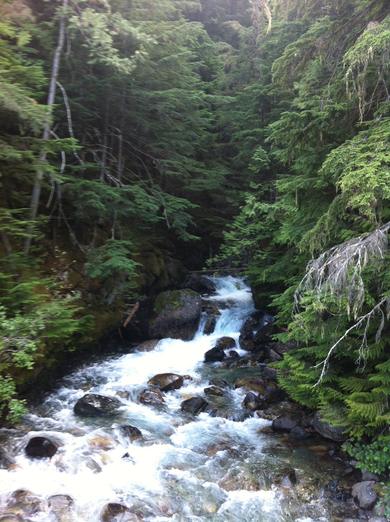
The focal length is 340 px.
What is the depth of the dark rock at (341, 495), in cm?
555.1
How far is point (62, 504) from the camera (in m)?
5.29
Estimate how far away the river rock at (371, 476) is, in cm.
566.8
